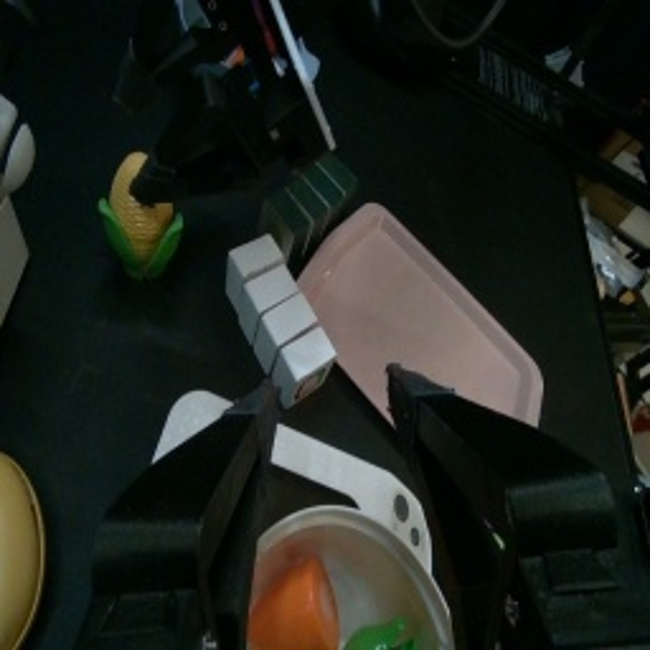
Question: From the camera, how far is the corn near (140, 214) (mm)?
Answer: The depth is 239 mm.

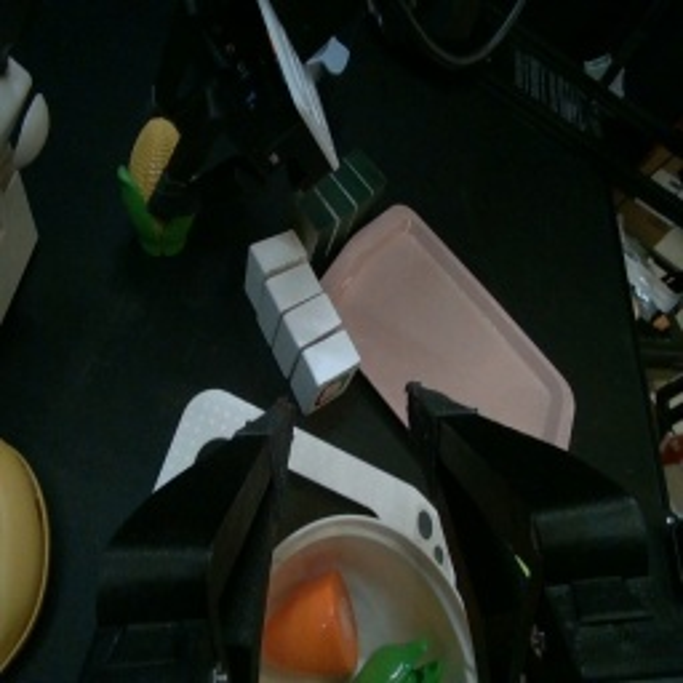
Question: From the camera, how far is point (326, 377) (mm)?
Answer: The depth is 251 mm.

